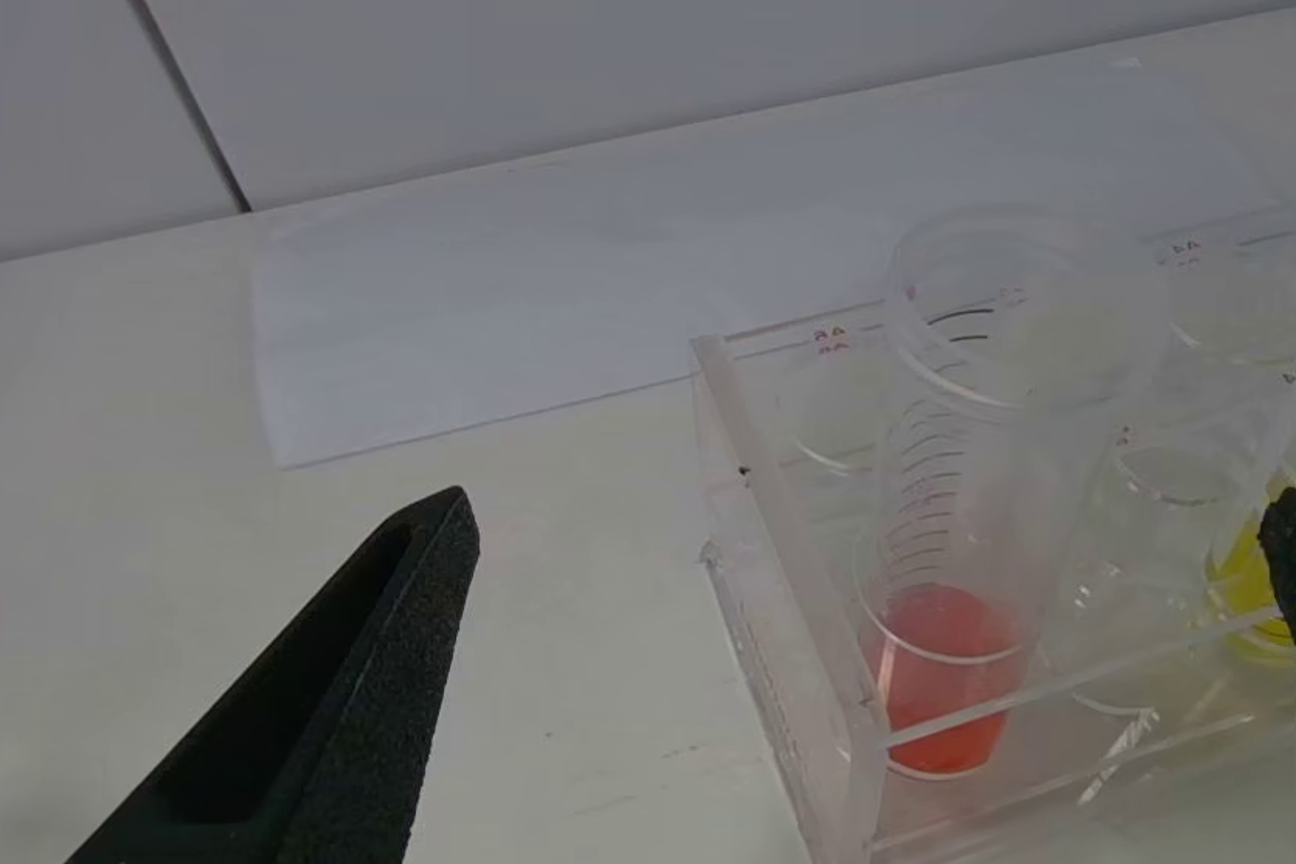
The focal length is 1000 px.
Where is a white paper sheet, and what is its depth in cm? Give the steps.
Position in the image: (503, 312)
Edges: (254, 345), (1227, 137)
Span in pixels = sqrt((1227 - 254)^2 + (345 - 137)^2) = 995 px
Actual span ≈ 30.7 cm
Distance = focal length * actual span / span in pixels = 1000 * 30.7 / 995 = 30.9 cm
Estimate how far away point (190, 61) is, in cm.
27.6
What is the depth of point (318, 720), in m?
0.083
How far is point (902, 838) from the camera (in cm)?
20.0
